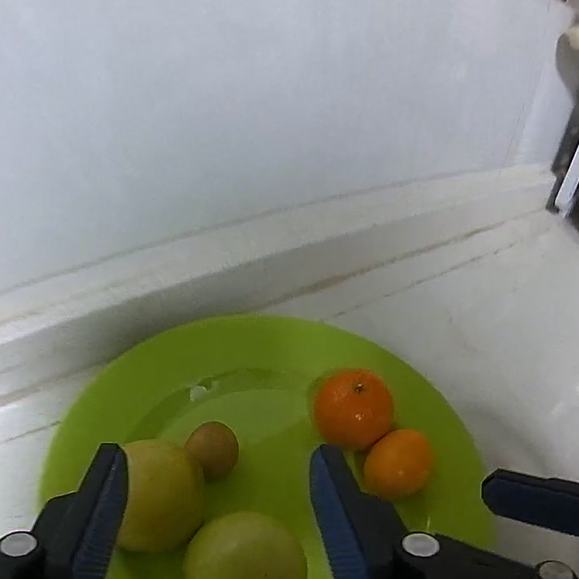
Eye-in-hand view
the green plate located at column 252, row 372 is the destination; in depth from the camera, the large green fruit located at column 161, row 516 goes farther
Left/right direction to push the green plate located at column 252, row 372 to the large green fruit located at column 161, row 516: left.
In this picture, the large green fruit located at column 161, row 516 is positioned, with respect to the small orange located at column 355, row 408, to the left.
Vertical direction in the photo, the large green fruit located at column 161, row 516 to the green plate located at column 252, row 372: up.
